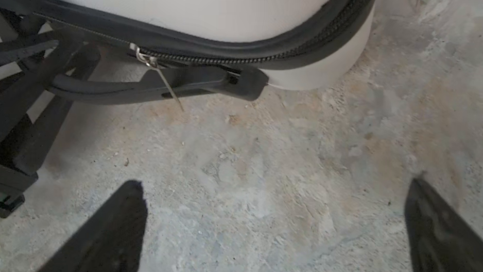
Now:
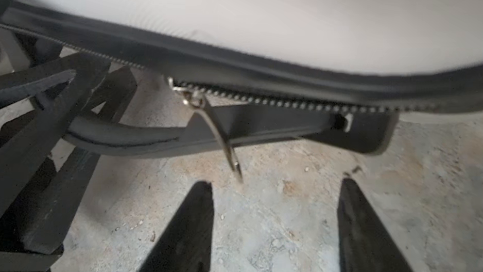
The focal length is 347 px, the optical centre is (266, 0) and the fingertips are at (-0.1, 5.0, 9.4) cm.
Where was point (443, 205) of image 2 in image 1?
[331, 121]
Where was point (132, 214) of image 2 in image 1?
[109, 148]
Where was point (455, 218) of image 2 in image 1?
[337, 129]
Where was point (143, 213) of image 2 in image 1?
[118, 147]
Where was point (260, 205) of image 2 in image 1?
[211, 133]
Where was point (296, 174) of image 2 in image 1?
[239, 110]
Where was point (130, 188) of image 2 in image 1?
[107, 130]
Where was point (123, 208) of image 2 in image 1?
[100, 144]
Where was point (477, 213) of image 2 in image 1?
[350, 125]
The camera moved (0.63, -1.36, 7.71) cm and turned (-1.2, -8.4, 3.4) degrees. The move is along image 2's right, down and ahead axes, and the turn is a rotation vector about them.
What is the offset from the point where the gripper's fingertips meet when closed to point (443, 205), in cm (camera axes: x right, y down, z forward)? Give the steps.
In image 1: (331, 121)
Lens distortion: small
Corrected for the turn = (331, 121) rotated by (1.2, 8.4, -3.4) degrees = (392, 112)
Disparity in y = 112 - 205 = -93 px
Pixels from centre = 112 - 0 = 112 px
Depth = (focal length · move down - pixels from centre · move ahead) / disparity = (347 · (-1.36) - 112 · 7.71) / (-93) = (-471.92 - 863.52) / (-93) = -1335.44 / (-93) = 14.4 cm
Right of the camera ≈ 7.4 cm
Down from the camera ≈ 7.9 cm
From the fingertips = (right, down, depth) - fingertips = (7.4, 7.9, 14.4) - (-0.1, 5.0, 9.4) = (7.5, 2.9, 5.0) cm
Between the fingers? no
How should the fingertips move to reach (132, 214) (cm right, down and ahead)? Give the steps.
In image 1: (109, 148)
Lens distortion: small
Corrected for the turn = (109, 148) rotated by (1.2, 8.4, -3.4) degrees = (176, 139)
Disparity in y = 139 - 214 = -75 px
Pixels from centre = 139 - 0 = 139 px
Depth = (focal length · move down - pixels from centre · move ahead) / disparity = (347 · (-1.36) - 139 · 7.71) / (-75) = (-471.92 - 1071.69) / (-75) = -1543.61 / (-75) = 20.6 cm
Right of the camera ≈ -7.9 cm
Down from the camera ≈ 11.8 cm
From the fingertips = (right, down, depth) - fingertips = (-7.9, 11.8, 20.6) - (-0.1, 5.0, 9.4) = (-7.8, 6.8, 11.2) cm
Between the fingers? no
